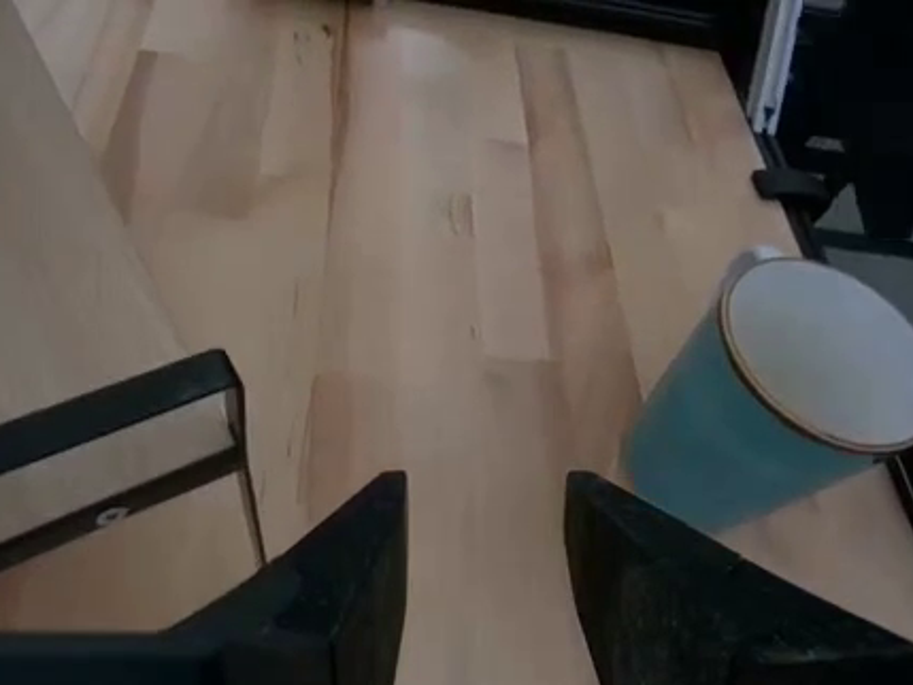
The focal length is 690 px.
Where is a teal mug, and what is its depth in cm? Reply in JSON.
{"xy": [779, 415], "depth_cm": 25.9}
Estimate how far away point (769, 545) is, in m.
0.365
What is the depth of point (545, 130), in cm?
51.3
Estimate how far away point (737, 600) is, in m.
0.065
